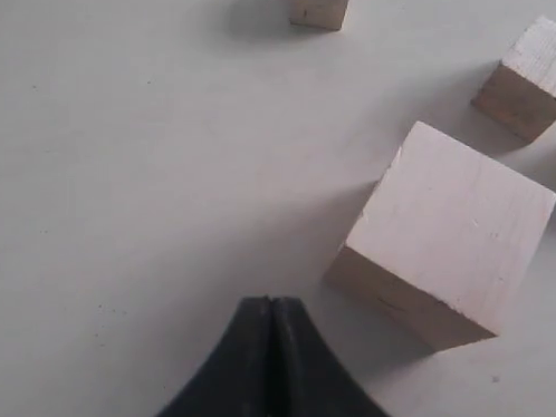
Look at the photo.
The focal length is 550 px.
### Planning a pinch grasp: is the largest pale wood cube at pixel (442,233) narrower than the 16 cm finger gap? Yes or no?
Yes

### Say the depth of the largest pale wood cube at pixel (442,233). Report lengths in centimeters.
25.8 cm

### Can you tell how far the grained wood cube at pixel (535,76) is from the camera, in centimeters?
33.4 cm

